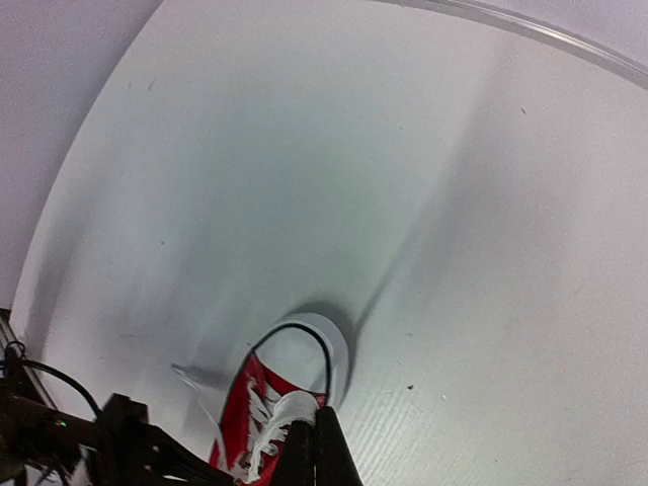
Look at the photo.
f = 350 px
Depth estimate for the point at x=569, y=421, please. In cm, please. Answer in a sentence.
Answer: The distance between the lens and the point at x=569, y=421 is 20.5 cm.
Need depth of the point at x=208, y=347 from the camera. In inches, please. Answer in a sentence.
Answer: The point at x=208, y=347 is at a depth of 12.7 in.
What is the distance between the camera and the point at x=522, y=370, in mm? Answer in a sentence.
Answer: The distance from the camera to the point at x=522, y=370 is 230 mm.
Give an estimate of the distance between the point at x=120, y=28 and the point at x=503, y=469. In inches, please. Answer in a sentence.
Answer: The actual distance between the point at x=120, y=28 and the point at x=503, y=469 is close to 33.3 in.
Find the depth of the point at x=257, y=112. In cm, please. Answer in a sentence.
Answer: The depth of the point at x=257, y=112 is 36.1 cm.
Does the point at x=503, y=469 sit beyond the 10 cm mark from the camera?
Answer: Yes
